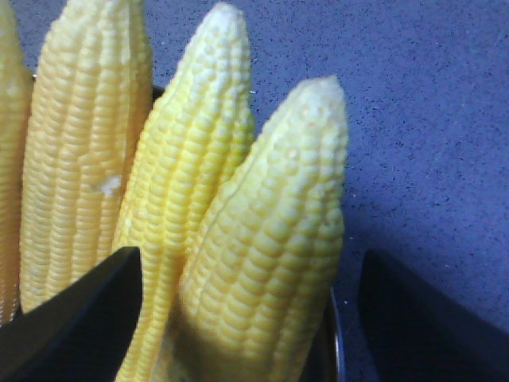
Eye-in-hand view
Q: From where the fingers are now, what move reaches the corn at pixel (x=92, y=91)? Give all three directions. Answer in mm.
A: Head 55mm left, 50mm up and 37mm forward.
